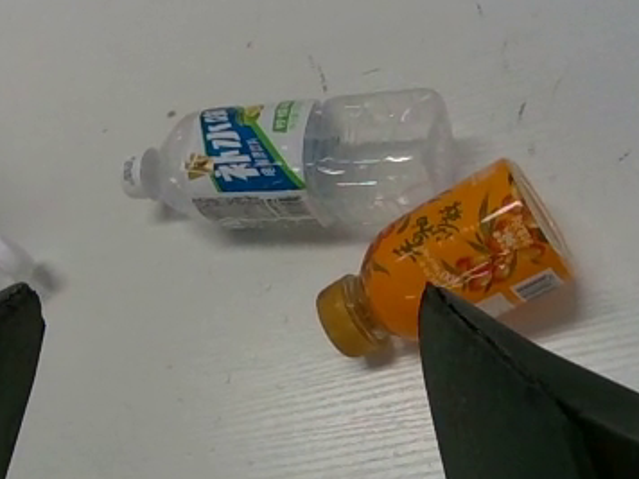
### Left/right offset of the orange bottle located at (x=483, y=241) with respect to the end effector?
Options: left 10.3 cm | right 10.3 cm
right 10.3 cm

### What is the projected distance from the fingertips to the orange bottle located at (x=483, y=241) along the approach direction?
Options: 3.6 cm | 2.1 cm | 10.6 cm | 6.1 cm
10.6 cm

